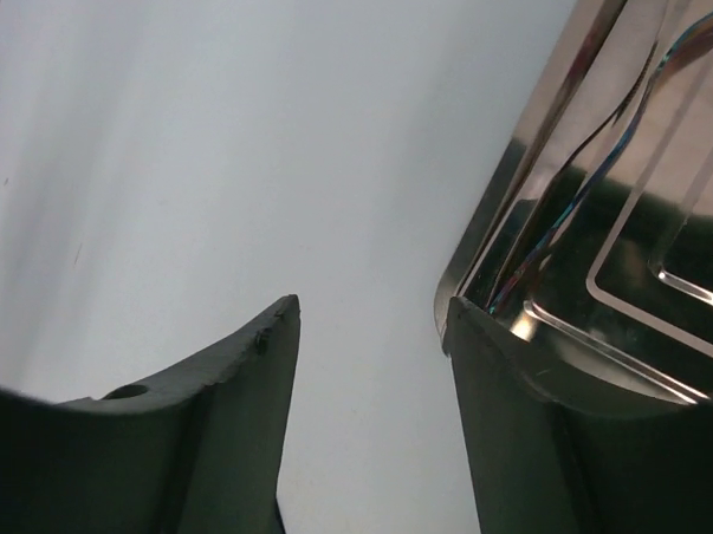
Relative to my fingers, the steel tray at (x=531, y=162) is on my right.
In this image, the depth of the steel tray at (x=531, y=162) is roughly 24.3 cm.
